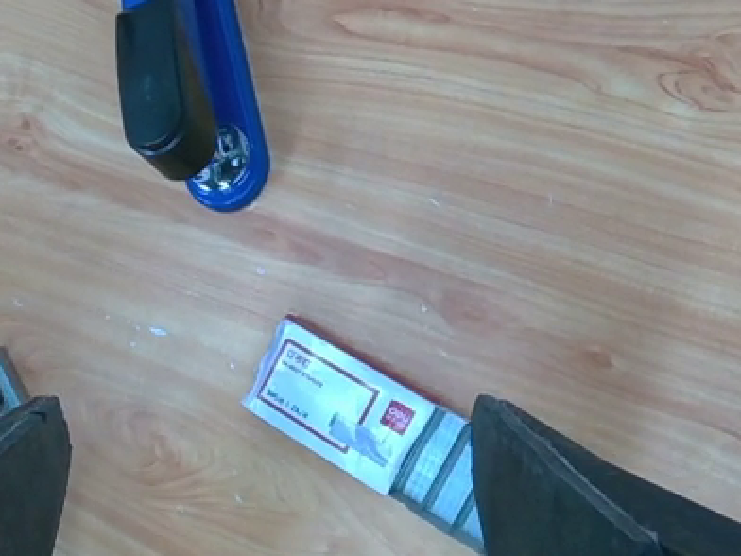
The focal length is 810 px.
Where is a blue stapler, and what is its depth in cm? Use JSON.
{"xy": [189, 108], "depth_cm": 28.6}
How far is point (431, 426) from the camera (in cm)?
29.2
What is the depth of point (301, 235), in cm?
32.6
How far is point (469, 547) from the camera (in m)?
0.283
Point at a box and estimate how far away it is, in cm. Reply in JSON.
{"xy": [396, 439], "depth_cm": 29.3}
